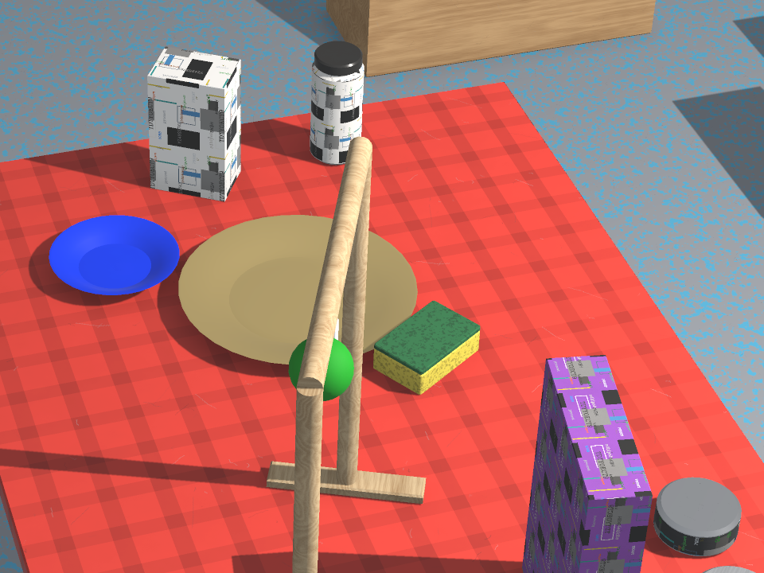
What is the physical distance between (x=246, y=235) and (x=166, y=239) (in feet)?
0.300

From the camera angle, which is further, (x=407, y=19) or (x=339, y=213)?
(x=407, y=19)

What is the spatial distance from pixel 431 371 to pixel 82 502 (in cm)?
40.2

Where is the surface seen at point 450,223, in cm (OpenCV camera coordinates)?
(8.0, -7.5, 265.4)

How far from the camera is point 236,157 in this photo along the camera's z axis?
2.685 metres

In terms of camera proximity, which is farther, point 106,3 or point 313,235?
point 106,3

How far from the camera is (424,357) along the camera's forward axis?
240.8cm

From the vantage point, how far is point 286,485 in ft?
7.504

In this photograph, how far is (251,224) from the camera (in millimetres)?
2602

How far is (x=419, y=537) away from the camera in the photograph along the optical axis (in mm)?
2247

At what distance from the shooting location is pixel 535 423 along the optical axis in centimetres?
238.6

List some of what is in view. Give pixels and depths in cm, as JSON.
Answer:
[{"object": "can", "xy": [697, 516], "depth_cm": 223.6}, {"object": "sponge", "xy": [426, 347], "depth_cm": 242.1}]

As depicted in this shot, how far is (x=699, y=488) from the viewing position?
2268mm

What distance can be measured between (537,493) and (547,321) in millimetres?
429

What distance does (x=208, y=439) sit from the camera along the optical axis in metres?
2.346

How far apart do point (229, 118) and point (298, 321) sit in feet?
0.907

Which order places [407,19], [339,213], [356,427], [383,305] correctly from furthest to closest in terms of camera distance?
[407,19], [383,305], [356,427], [339,213]

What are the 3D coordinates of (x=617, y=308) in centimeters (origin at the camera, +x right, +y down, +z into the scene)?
(26.5, 2.5, 254.3)
